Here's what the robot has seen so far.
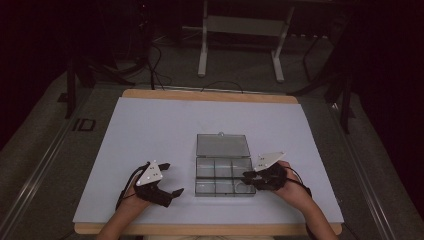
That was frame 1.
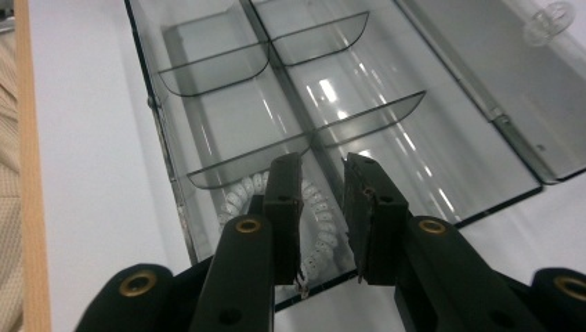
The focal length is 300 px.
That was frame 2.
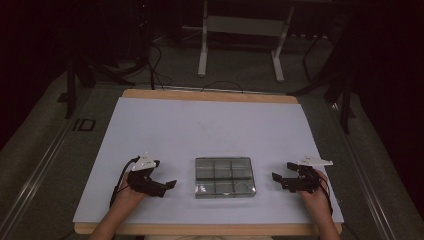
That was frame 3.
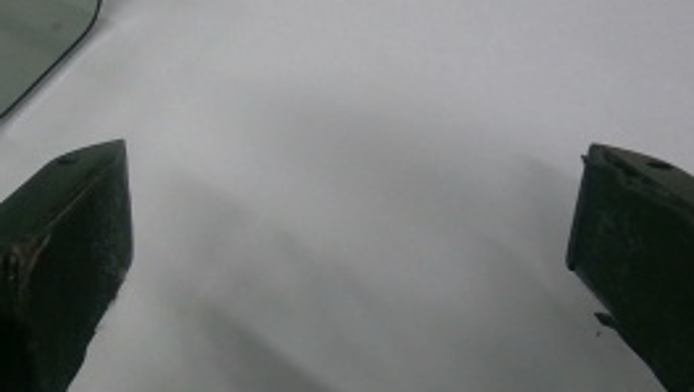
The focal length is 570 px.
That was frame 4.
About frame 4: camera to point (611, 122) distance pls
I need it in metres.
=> 0.134
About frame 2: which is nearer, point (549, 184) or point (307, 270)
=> point (307, 270)
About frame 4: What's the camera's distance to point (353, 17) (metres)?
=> 0.155
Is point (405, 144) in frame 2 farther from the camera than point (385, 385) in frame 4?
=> yes
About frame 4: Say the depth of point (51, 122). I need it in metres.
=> 0.143
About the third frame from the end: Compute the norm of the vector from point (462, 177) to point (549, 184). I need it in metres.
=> 0.046
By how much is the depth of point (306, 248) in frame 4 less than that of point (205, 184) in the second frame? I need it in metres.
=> 0.023
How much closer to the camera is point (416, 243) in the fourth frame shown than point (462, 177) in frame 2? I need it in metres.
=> 0.033
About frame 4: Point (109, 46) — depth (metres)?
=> 0.155
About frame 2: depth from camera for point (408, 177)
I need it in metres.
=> 0.154
